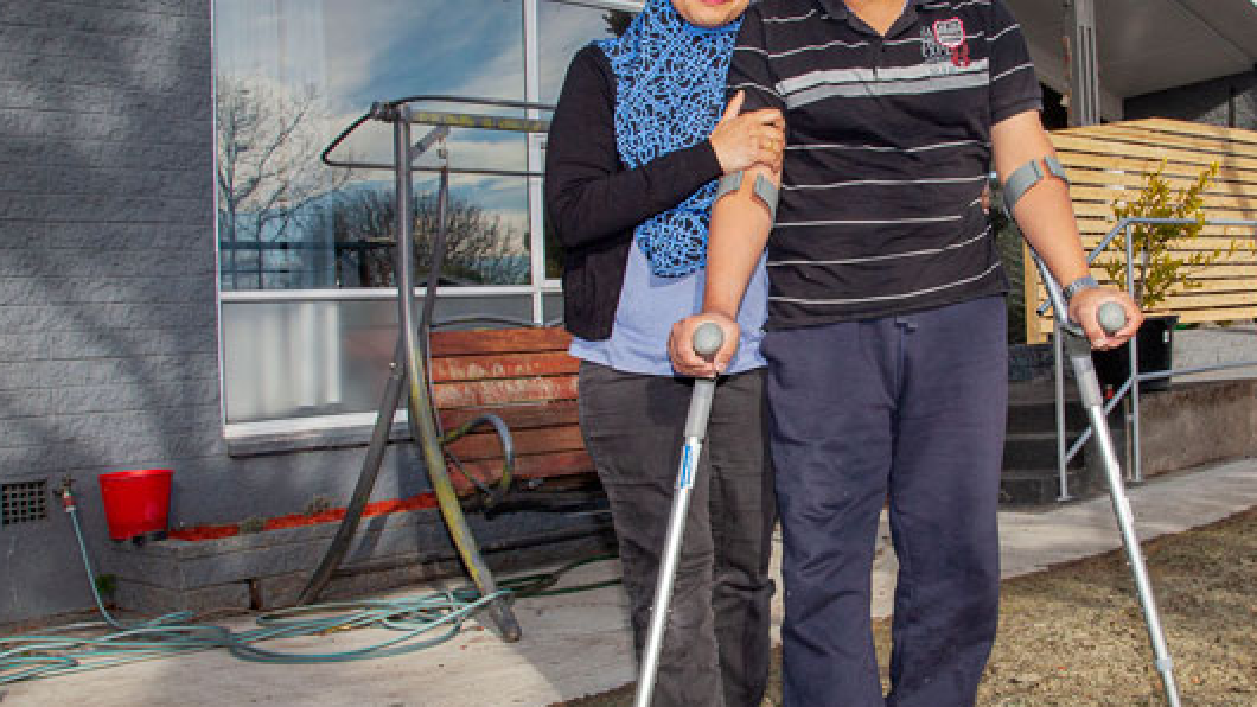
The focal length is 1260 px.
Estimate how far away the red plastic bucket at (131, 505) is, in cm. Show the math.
Endpoints: (99, 495), (171, 495)
Physical span ~ 27.2 cm
Apparent span = 171 - 99 = 72 px
Distance from the camera = focal length * physical span / apparent span = 1260 * 27.2 / 72 = 476.0 cm
